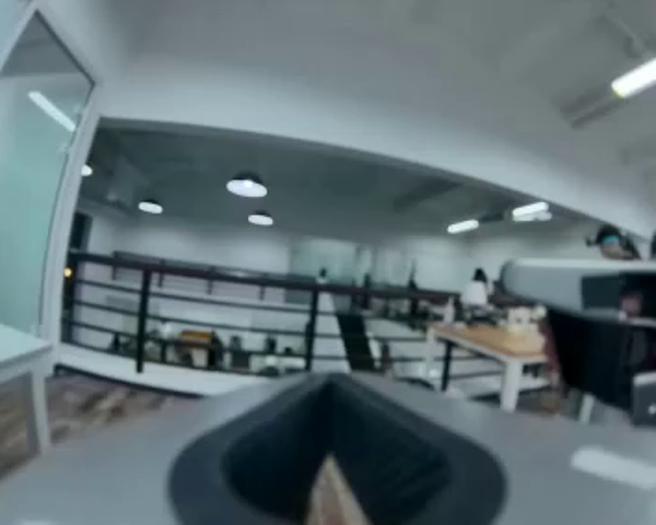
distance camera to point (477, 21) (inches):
82.7
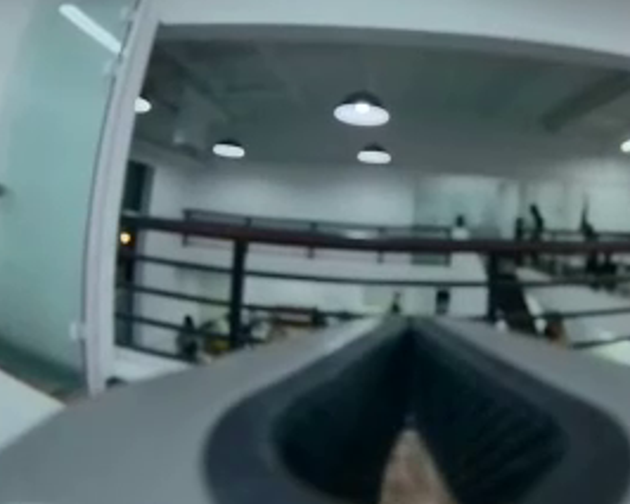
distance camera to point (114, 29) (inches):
66.3
